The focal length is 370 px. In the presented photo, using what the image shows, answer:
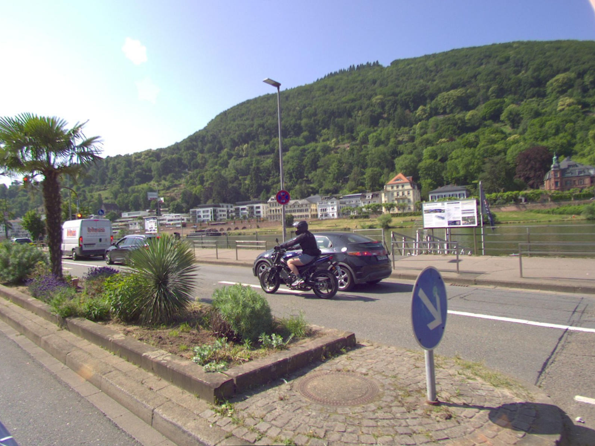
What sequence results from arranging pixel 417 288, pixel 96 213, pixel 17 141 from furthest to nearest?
pixel 96 213
pixel 417 288
pixel 17 141

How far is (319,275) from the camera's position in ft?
26.9

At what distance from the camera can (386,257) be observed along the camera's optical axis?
9.49 metres

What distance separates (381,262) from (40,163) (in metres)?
8.12

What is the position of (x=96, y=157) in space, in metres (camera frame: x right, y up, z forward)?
(-4.67, 1.47, 8.29)

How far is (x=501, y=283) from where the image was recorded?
9553 mm

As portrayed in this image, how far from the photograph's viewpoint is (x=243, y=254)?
2127 cm

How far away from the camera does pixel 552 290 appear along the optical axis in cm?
885

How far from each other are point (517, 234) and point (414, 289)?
6.43 metres

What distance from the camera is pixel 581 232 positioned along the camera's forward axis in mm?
12470

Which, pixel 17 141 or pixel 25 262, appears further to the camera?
pixel 25 262

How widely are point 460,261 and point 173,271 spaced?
10961 millimetres

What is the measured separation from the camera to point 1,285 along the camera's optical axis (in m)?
9.39

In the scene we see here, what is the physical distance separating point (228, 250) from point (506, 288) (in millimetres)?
16982

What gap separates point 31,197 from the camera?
7.79 m

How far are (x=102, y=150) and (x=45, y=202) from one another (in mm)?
1693

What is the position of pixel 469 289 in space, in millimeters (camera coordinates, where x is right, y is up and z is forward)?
(4145, -1557, 9327)

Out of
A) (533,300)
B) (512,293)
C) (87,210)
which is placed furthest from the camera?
(87,210)

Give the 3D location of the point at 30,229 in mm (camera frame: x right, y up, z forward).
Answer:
(-34148, -886, 45029)

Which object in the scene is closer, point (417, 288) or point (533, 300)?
point (533, 300)

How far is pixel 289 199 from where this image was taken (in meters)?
15.1

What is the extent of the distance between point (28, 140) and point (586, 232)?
15920mm

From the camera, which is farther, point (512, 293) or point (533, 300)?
point (512, 293)
